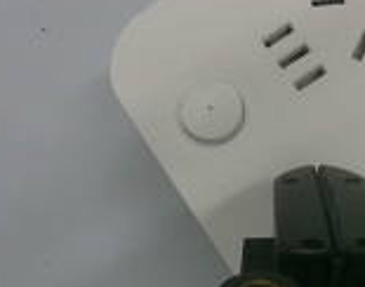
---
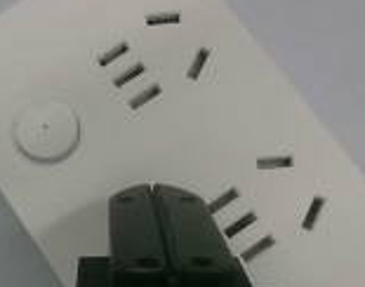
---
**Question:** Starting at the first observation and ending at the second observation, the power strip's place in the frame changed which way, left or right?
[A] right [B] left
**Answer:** B

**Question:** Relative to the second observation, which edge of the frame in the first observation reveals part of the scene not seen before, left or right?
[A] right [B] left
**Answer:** B

